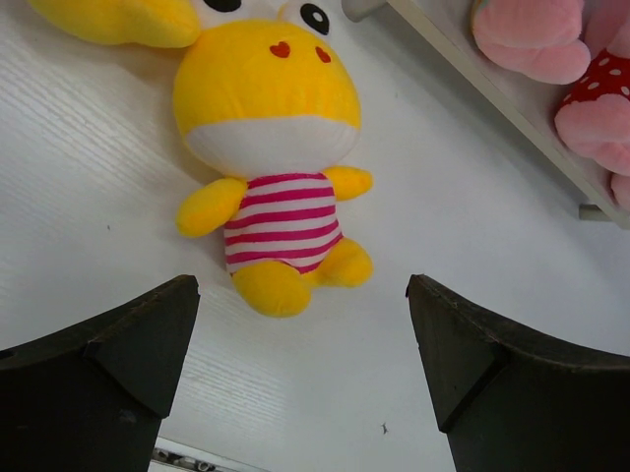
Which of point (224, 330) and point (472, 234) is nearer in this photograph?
point (224, 330)

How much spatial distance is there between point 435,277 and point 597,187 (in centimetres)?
22.0

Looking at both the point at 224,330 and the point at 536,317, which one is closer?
the point at 224,330

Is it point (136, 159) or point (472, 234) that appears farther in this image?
point (472, 234)

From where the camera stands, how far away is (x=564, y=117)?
349mm

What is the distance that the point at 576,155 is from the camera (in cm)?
39.8

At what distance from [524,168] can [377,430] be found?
1.142 ft

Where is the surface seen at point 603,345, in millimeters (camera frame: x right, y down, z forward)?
(482, 175, 641)

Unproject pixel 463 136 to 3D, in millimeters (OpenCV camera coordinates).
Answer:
(152, -111, 402)

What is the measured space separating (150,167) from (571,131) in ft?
1.186

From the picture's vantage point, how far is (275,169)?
227mm

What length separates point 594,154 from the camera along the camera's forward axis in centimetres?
36.1

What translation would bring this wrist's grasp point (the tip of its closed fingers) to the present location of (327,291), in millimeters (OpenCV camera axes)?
(14, 26, 180)

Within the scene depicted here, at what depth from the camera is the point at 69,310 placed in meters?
0.230

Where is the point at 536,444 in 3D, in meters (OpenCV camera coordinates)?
(0.040, 0.037, 0.069)

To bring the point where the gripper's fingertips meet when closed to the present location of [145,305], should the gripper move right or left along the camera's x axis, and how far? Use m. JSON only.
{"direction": "left", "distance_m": 0.043}

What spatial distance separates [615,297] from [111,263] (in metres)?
0.760

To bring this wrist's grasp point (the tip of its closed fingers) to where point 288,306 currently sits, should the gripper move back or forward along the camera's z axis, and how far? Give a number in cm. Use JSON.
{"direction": "forward", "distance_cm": 7.0}

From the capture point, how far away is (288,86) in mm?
206

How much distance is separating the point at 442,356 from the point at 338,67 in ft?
0.588

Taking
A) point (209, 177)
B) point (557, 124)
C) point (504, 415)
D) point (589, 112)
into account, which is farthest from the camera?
point (557, 124)

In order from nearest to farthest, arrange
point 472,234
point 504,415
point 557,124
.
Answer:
1. point 504,415
2. point 557,124
3. point 472,234

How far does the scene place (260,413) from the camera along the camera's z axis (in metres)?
0.306

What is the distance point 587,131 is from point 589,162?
0.315 ft

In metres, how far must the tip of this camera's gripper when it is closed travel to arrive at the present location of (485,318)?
0.071

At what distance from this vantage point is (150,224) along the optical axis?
25.0 cm

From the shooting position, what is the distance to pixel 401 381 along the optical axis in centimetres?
38.8
